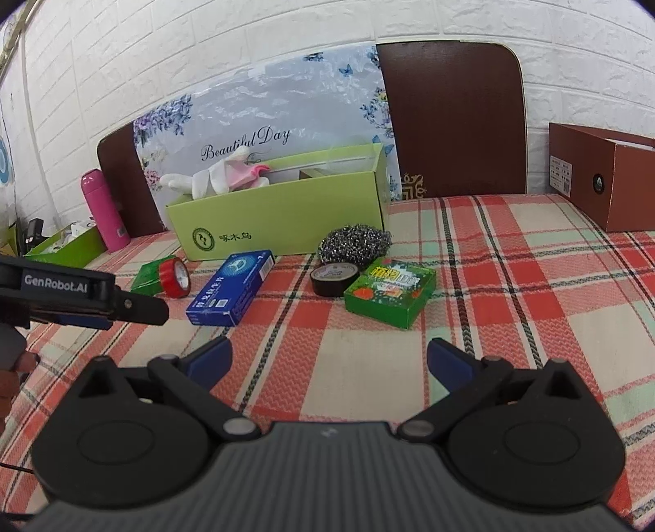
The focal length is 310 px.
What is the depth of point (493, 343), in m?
0.193
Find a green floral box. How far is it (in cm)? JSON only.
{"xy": [392, 290], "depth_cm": 24.3}
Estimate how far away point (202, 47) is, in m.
0.402
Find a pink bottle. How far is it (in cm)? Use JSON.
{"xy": [96, 192], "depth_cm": 51.3}
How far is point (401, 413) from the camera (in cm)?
16.6
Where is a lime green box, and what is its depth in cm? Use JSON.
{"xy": [285, 217], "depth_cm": 33.3}
